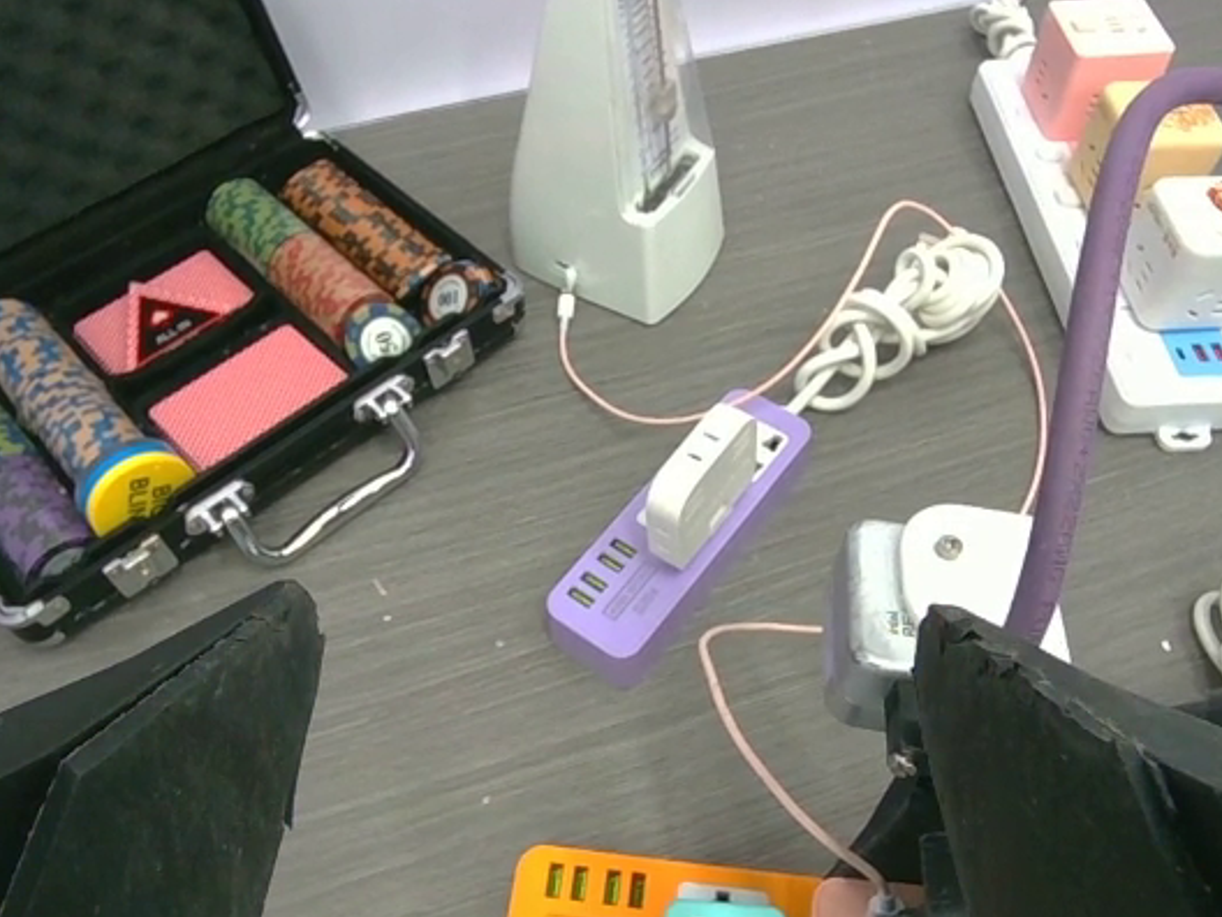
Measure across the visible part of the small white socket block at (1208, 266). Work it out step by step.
Actual span ≈ 7.4 cm
Endpoints: (1208, 177), (1208, 325)
Apparent span = 325 - 177 = 148 px
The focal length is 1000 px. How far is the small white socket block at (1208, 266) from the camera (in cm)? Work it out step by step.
Distance from the camera = focal length * actual span / apparent span = 1000 * 7.4 / 148 = 50.0 cm
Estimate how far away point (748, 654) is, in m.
0.459
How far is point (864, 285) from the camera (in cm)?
59.3
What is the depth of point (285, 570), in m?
0.488
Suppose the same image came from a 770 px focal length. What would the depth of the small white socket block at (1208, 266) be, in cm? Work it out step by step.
Distance from the camera = focal length * actual span / apparent span = 770 * 7.4 / 148 = 38.5 cm
